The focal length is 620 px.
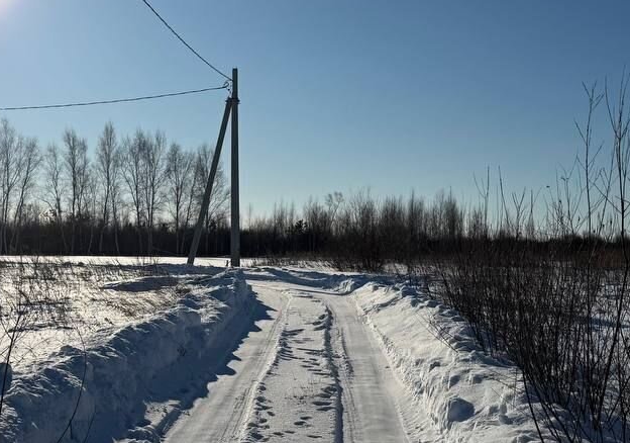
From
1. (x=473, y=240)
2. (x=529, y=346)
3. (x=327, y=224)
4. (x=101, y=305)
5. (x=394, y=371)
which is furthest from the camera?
(x=327, y=224)

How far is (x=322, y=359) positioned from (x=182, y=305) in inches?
137

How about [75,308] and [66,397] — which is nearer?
[66,397]

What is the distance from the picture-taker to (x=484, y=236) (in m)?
8.87

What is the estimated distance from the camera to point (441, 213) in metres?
18.5

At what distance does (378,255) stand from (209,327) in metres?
18.3

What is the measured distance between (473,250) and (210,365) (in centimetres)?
428

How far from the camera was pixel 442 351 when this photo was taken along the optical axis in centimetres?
775

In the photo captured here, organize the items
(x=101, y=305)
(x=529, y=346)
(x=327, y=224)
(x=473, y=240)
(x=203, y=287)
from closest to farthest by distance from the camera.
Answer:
(x=529, y=346), (x=473, y=240), (x=101, y=305), (x=203, y=287), (x=327, y=224)

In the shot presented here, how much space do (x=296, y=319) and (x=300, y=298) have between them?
4356 mm

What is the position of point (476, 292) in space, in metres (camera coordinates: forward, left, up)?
(9.06, -2.21, -1.03)

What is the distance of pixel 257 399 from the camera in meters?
6.30

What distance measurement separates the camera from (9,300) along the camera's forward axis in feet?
38.5

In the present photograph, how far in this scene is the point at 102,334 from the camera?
7477 millimetres

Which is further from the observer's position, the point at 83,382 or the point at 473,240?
the point at 473,240

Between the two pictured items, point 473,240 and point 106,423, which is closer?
point 106,423

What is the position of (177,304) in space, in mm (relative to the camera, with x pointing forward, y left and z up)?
(11151, 2588, -1568)

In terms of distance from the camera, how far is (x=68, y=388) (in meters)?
5.22

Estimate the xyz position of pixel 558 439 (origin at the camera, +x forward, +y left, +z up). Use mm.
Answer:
(4441, -1632, -1500)

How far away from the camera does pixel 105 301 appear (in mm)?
12170

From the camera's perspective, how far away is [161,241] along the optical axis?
47.2 meters

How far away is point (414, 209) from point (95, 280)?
66.9 ft

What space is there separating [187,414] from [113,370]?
98cm
